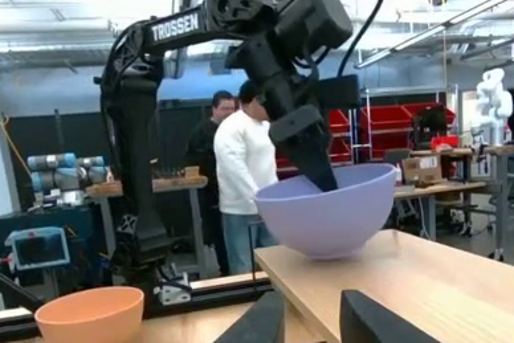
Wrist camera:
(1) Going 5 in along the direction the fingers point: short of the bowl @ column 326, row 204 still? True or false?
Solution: True
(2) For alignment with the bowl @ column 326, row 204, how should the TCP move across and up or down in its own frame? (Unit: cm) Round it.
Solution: Go 4 cm to the right and 5 cm down.
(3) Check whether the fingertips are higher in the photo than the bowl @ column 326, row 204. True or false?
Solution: False.
